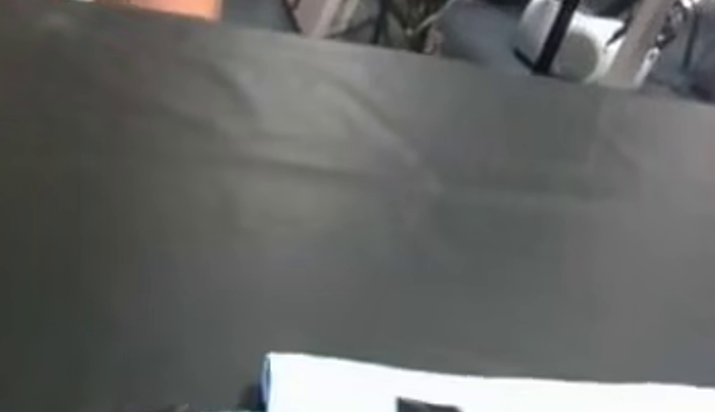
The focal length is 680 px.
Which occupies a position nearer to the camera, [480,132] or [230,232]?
[230,232]

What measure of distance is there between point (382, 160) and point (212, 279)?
152 millimetres

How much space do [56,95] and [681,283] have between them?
35.8cm

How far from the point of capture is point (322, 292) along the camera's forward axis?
0.971 feet

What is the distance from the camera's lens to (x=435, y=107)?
1.567ft

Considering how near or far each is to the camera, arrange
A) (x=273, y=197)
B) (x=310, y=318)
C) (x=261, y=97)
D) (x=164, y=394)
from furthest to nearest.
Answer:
(x=261, y=97) > (x=273, y=197) > (x=310, y=318) > (x=164, y=394)

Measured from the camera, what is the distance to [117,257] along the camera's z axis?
0.279 meters

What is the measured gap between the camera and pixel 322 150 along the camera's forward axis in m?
0.394

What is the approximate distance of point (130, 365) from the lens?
0.235 metres

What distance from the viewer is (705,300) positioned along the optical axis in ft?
1.212

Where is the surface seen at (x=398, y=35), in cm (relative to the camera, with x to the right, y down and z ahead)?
(13.0, -57.8, 239.8)

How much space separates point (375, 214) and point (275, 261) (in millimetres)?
72

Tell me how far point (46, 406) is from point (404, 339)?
145 millimetres

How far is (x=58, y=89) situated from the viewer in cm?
37.7

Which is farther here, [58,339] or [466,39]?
[466,39]

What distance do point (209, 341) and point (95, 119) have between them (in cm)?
17.0

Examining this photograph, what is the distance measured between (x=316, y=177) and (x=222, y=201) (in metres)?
0.061

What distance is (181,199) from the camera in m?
0.322

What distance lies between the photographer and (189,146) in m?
0.363

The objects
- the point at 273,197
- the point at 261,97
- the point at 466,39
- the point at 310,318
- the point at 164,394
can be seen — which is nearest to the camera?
the point at 164,394

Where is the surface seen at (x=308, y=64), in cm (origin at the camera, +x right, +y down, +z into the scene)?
(-3.6, -9.9, 48.3)

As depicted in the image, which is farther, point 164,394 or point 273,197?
point 273,197

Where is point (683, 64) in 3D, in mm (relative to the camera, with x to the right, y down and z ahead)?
(1587, -686, 3601)
